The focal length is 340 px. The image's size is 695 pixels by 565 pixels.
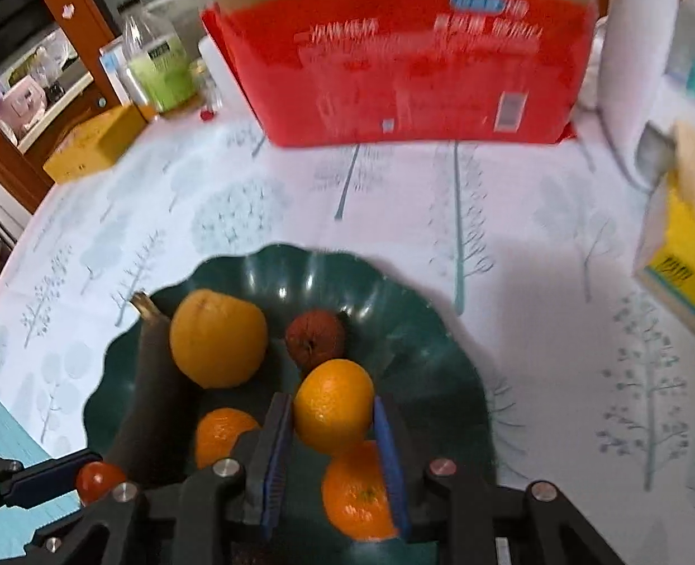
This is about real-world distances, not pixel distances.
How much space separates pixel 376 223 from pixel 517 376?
0.445 feet

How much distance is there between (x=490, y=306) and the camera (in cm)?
19.1

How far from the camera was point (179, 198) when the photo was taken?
11.56 inches

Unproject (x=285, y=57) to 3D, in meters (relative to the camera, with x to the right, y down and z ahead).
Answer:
(-0.041, -0.158, 0.198)

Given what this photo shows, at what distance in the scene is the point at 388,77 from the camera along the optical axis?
0.698 ft

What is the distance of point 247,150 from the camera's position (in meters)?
0.311

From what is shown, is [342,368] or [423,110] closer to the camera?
[342,368]

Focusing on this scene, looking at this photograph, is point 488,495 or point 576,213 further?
point 576,213

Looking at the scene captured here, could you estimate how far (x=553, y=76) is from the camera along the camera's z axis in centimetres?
18.6

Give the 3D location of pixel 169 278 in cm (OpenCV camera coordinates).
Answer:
(-14.0, -0.5, 24.3)

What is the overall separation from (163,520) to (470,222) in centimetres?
23.2

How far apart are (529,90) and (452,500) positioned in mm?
268

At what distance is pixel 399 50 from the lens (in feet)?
0.623

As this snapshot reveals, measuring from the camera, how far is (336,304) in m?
0.188

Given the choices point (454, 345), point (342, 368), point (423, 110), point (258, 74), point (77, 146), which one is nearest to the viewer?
point (342, 368)

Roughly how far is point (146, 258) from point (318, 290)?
17.5 cm

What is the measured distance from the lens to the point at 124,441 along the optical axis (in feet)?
0.475

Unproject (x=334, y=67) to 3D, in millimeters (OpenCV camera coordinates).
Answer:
(-7, -151, 206)

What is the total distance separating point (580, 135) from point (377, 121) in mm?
209

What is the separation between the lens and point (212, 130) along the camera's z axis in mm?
351

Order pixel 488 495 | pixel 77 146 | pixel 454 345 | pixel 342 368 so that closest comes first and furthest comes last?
pixel 488 495, pixel 342 368, pixel 454 345, pixel 77 146

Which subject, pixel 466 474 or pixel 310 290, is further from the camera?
pixel 310 290

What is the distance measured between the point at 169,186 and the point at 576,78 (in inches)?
15.21
